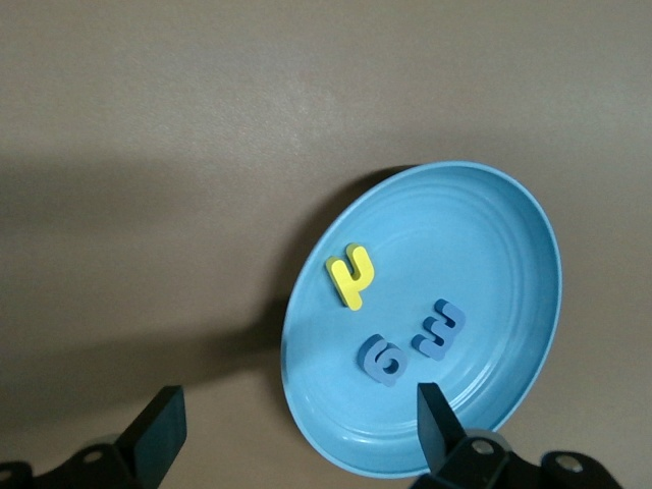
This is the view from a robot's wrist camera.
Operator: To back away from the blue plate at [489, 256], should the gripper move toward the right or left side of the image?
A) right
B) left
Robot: B
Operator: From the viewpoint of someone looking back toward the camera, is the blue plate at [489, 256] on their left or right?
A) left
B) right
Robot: A
